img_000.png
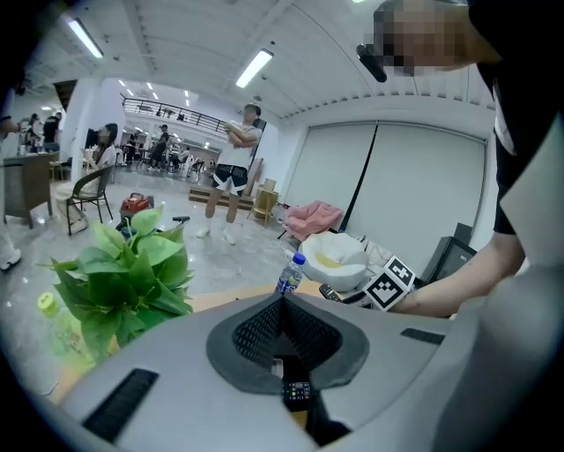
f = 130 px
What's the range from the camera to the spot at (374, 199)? 1.80 m.
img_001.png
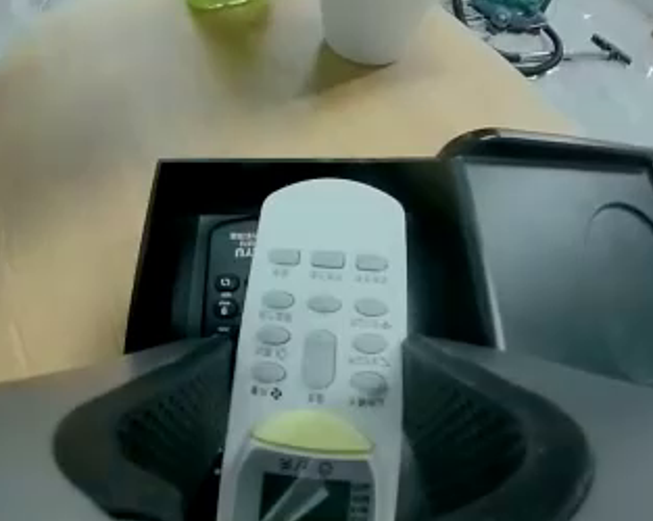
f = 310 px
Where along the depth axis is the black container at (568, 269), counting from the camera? 0.11 m.
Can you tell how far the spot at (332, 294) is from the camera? 0.10 m.
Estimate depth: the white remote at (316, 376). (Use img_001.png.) 0.09 m.
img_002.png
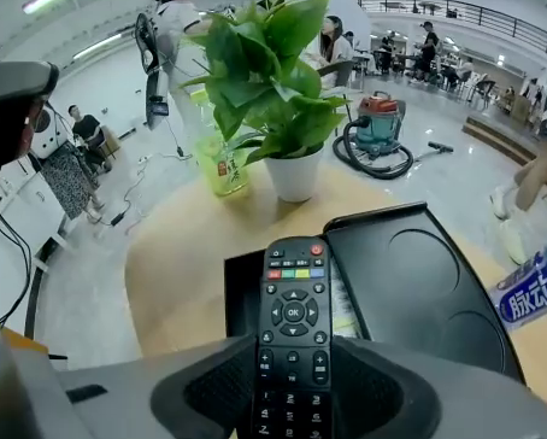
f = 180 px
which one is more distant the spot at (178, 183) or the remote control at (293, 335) The spot at (178, 183).
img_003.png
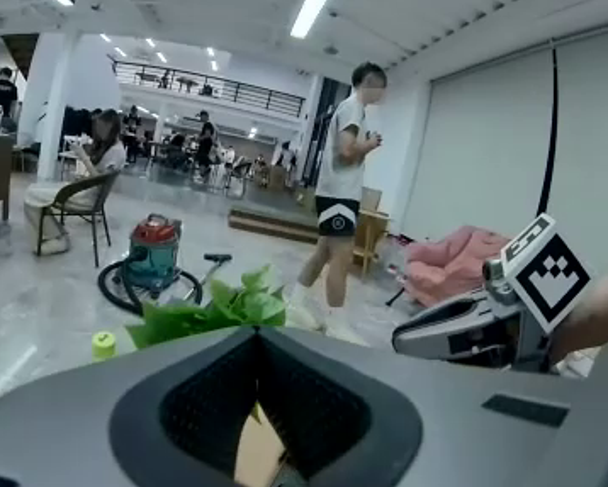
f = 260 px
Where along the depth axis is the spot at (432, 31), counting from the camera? 2.28 m.
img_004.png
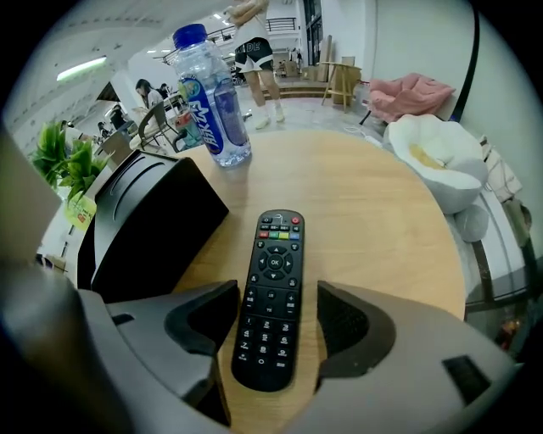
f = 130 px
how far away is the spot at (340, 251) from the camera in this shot 0.11 m.
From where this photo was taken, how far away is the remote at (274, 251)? 0.12 m.
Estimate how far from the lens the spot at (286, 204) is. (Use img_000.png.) 3.40 m.
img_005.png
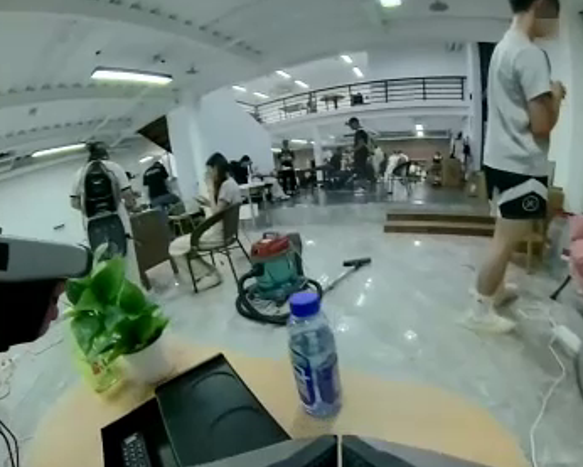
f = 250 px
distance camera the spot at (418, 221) 3.19 m.
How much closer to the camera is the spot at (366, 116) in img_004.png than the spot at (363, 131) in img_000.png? 0.80 m.
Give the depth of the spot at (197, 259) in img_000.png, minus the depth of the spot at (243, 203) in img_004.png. 0.99 m.
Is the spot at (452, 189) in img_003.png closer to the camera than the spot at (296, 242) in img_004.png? No.
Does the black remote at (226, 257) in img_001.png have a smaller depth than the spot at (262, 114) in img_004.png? Yes.
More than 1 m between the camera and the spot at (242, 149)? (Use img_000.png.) Yes.
